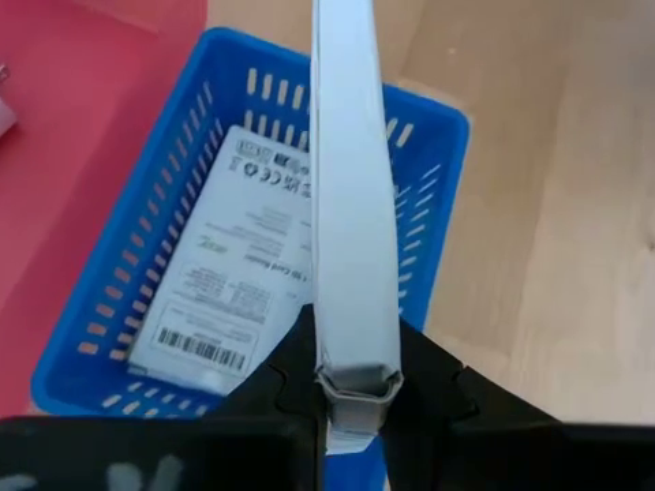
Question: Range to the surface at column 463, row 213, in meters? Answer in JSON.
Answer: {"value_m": 0.238}

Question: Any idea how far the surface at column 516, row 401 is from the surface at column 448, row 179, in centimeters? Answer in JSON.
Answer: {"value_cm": 12.3}

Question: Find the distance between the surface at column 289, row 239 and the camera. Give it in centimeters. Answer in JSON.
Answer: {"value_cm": 18.3}

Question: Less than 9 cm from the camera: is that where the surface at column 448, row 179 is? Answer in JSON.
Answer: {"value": false}

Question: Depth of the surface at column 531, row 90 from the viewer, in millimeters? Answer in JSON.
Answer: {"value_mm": 272}

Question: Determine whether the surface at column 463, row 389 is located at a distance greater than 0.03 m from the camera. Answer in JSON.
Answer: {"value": true}

